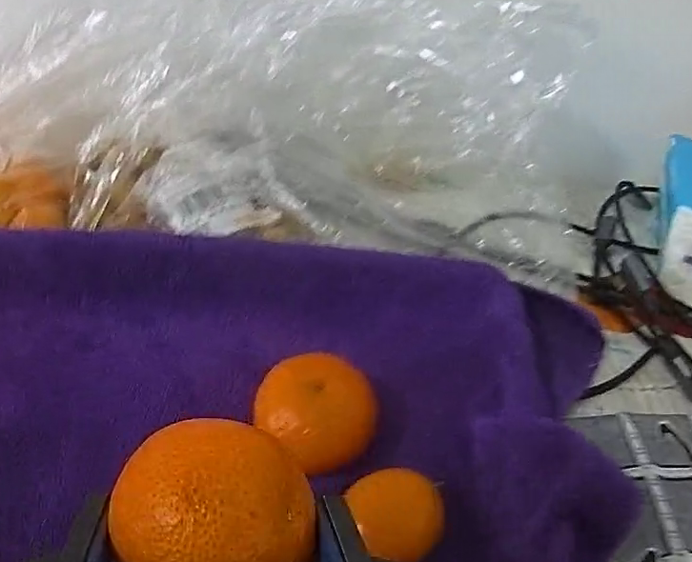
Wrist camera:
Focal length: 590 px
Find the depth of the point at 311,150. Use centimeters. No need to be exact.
29
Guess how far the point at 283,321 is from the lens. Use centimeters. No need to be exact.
24
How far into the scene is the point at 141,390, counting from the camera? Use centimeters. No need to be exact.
21
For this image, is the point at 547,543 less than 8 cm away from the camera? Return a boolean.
False
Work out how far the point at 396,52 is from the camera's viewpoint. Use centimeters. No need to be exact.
28
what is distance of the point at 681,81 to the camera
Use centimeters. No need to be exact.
38
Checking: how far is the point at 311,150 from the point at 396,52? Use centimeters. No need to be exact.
7
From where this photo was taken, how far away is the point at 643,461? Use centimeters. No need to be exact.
20
